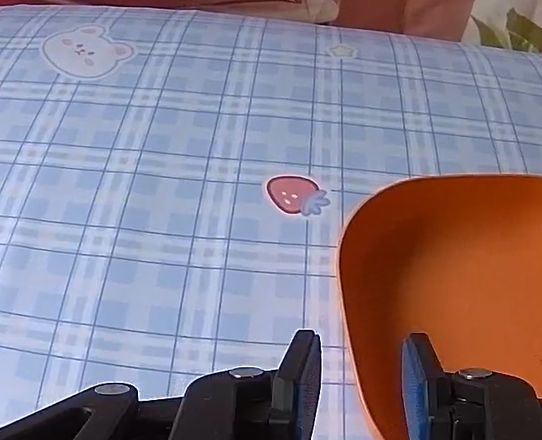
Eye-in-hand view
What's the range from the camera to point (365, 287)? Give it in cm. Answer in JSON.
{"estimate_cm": 24}

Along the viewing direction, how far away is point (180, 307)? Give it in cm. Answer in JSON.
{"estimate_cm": 24}

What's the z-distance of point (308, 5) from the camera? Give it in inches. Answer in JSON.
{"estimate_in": 19}

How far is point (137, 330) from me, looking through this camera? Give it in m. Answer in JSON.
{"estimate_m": 0.24}

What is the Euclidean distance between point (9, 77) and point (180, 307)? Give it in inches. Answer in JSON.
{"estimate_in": 8}

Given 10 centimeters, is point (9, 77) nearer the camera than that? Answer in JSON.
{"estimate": false}

